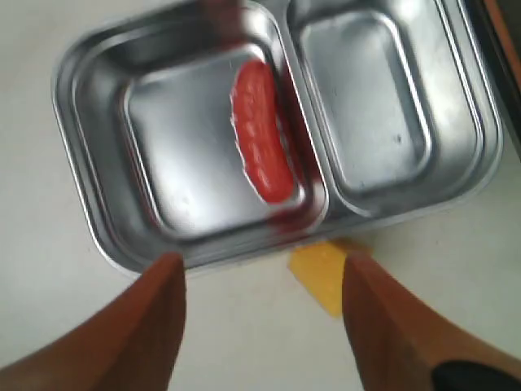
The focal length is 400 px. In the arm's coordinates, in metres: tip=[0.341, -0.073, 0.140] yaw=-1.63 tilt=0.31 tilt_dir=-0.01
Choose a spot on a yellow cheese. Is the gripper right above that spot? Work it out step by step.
Yellow cheese: pixel (315, 264)
Going straight down, the gripper lands at: (264, 212)
Offset right in the picture ≈ 0.032 m
Offset up in the picture ≈ -0.030 m
Picture right, in the arm's axes = (cos(yaw), sin(yaw)) = (cos(-1.63), sin(-1.63)) = (-0.059, -0.998)
Picture up, in the arm's axes = (-sin(yaw), cos(yaw)) = (0.998, -0.059)
Move = offset right × picture right + offset up × picture up = 0.032 × (-0.059, -0.998) + (-0.030) × (0.998, -0.059) = (-0.032, -0.030) m
Target = tip + move = (0.341, -0.073) + (-0.032, -0.030) = (0.309, -0.103) m
Distance to move = √((-0.032)² + (-0.030)²) = 0.044 m
Lined up (within 0.02 m)? 0.044 ≥ 0.02, so no
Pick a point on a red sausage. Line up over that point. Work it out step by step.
Red sausage: pixel (266, 169)
Going straight down, the gripper lands at: (264, 212)
Offset right in the picture ≈ 0.001 m
Offset up in the picture ≈ 0.030 m
Picture right, in the arm's axes = (cos(yaw), sin(yaw)) = (cos(-1.63), sin(-1.63)) = (-0.059, -0.998)
Picture up, in the arm's axes = (-sin(yaw), cos(yaw)) = (0.998, -0.059)
Move = offset right × picture right + offset up × picture up = 0.001 × (-0.059, -0.998) + 0.030 × (0.998, -0.059) = (0.030, -0.003) m
Target = tip + move = (0.341, -0.073) + (0.030, -0.003) = (0.371, -0.076) m
Distance to move = √(0.030² + (-0.003)²) = 0.030 m
Lined up already (within 0.02 m)? 0.030 ≥ 0.02, so no
